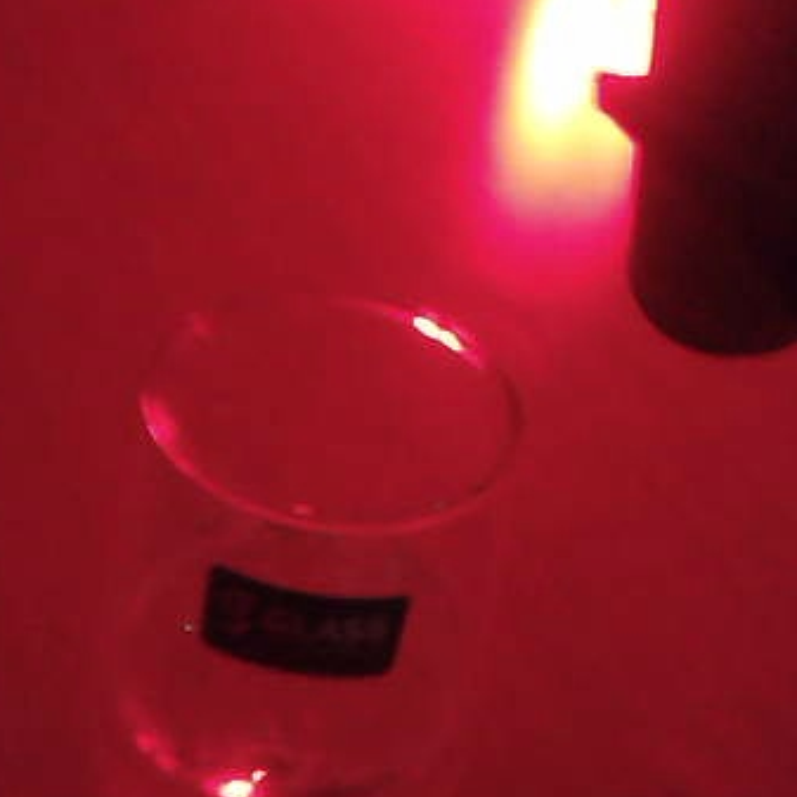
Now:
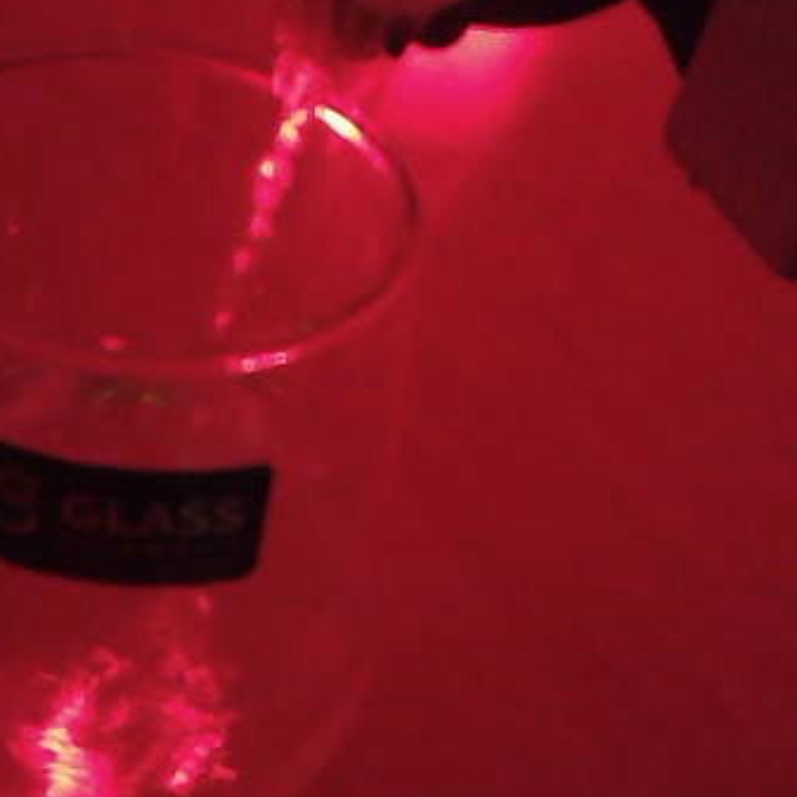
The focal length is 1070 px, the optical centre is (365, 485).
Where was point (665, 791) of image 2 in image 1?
out of view
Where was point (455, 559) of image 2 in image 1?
[545, 684]
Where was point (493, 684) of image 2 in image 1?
out of view
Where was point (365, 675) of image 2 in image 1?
[457, 783]
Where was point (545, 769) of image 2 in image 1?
out of view
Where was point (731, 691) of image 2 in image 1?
out of view
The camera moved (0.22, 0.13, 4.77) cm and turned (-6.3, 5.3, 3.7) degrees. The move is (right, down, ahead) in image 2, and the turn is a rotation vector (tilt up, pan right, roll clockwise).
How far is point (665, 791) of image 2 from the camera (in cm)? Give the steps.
In image 1: out of view, so can't triangulate
Depth by eye ≈ 32.9 cm
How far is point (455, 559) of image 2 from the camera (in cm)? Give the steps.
In image 1: (545, 684)
Lens distortion: small
Corrected for the turn = (545, 684) rotated by (6.3, -5.3, -3.7) degrees = (451, 554)
Disparity in y = 554 − 559 = -5 px, too small to triangulate
Depth by eye ≈ 37.7 cm
